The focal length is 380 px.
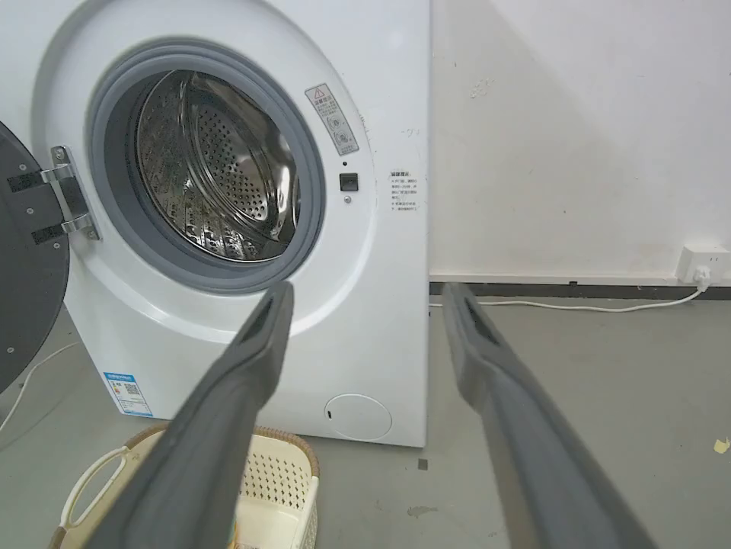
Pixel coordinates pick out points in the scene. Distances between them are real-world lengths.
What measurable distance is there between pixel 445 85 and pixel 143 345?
81.3 centimetres

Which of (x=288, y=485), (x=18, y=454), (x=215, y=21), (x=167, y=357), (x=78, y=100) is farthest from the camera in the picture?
(x=18, y=454)

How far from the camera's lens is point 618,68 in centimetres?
77.2

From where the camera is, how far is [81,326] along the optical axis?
0.626 metres

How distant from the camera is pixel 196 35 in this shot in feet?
1.321

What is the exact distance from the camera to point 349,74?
38.1 centimetres

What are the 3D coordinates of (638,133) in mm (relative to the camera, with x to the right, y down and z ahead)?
(606, -314, 822)

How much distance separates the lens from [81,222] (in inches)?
20.74

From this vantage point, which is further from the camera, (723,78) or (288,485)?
(723,78)

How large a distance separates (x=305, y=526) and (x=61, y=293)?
0.461 meters

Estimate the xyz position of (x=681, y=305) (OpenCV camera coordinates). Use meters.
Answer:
(0.824, 0.080, 0.967)

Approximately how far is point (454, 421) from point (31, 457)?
2.698ft

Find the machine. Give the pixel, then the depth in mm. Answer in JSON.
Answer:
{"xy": [359, 251], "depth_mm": 491}

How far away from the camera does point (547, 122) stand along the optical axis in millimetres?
844

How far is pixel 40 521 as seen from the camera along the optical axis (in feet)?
1.882

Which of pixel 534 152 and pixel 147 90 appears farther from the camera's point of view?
pixel 534 152

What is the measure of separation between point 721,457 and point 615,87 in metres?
0.728

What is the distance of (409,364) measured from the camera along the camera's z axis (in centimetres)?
54.6
